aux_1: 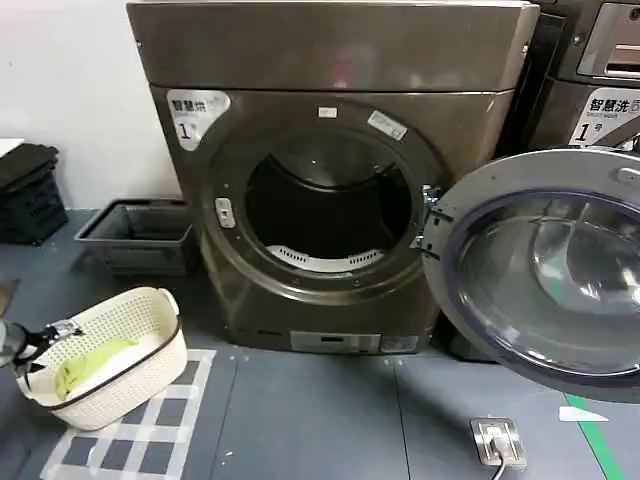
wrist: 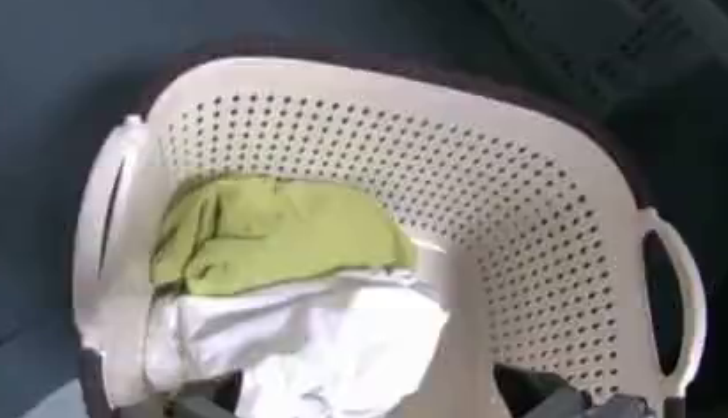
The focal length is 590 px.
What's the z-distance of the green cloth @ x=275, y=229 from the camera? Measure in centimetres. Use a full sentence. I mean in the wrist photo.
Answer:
The camera sees the green cloth @ x=275, y=229 at a depth of 45.6 cm.
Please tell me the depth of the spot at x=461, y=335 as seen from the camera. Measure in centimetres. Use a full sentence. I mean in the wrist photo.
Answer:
Along the camera's viewing axis, the spot at x=461, y=335 is 56.3 cm out.
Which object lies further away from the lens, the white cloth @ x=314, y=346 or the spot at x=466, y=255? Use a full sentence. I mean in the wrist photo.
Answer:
Of the white cloth @ x=314, y=346 and the spot at x=466, y=255, the camera is farther from the spot at x=466, y=255.
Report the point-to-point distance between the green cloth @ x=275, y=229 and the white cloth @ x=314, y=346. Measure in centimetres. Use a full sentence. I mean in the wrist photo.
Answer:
From the green cloth @ x=275, y=229 to the white cloth @ x=314, y=346 it is 10.2 cm.
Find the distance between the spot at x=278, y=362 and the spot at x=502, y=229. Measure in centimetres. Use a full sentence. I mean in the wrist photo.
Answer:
A straight line from the spot at x=278, y=362 to the spot at x=502, y=229 would be 26.1 cm long.
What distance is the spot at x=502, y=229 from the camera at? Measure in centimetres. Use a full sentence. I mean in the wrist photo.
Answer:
The photo places the spot at x=502, y=229 at a depth of 54.8 cm.
